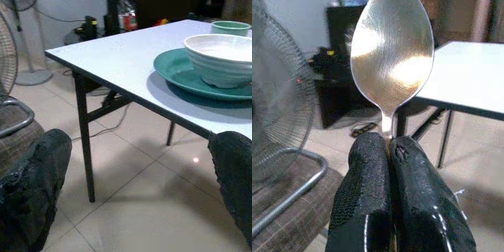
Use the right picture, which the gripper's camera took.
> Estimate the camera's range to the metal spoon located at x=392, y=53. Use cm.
Roughly 11.9 cm.
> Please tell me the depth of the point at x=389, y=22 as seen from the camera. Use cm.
Roughly 11.7 cm.
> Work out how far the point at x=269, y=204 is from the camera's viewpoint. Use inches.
Roughly 22.6 in.
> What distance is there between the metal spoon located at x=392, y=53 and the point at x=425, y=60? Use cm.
Roughly 1.8 cm.
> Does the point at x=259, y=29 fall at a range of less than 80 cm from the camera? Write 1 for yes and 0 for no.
1
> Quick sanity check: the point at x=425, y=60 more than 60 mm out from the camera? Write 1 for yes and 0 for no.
1
